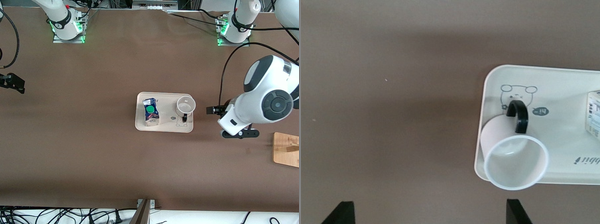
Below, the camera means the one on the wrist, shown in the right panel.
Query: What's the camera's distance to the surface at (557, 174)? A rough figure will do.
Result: 49 cm
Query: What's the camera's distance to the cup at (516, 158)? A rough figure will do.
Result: 46 cm
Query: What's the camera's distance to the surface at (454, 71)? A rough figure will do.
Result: 40 cm
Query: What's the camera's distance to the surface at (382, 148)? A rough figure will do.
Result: 45 cm
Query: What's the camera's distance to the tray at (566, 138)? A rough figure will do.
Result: 46 cm
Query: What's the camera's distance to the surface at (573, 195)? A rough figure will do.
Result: 51 cm
